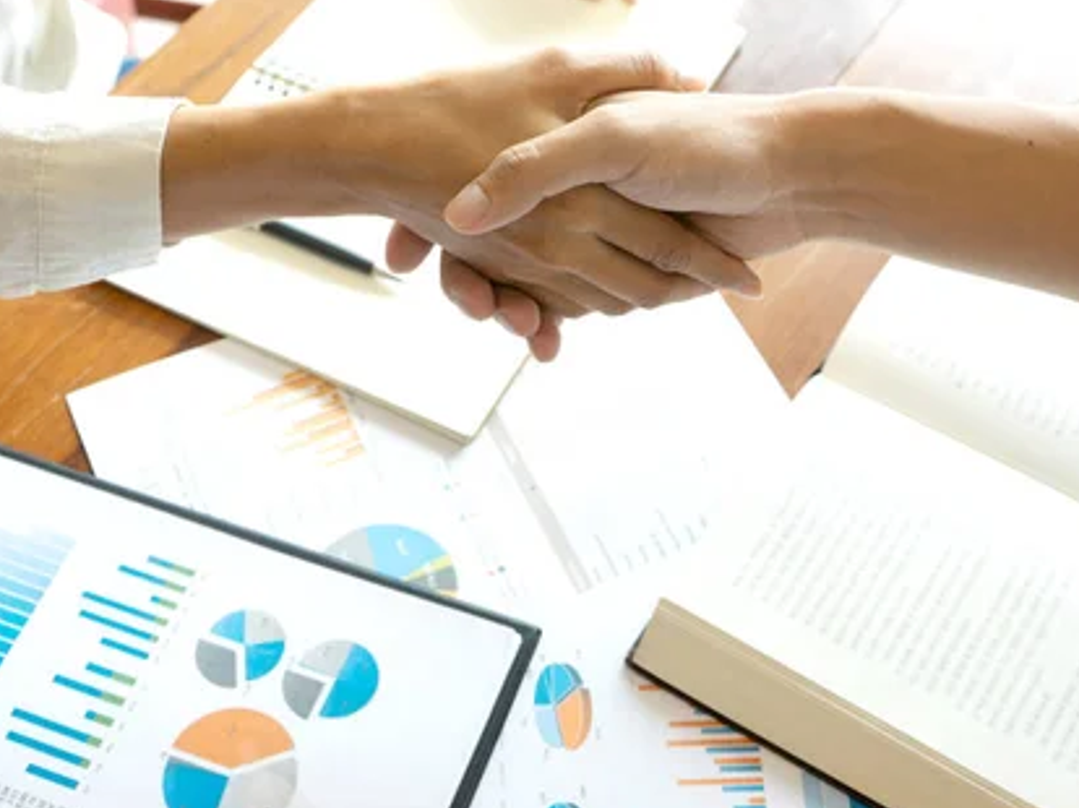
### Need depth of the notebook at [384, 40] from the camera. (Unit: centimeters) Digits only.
107.1

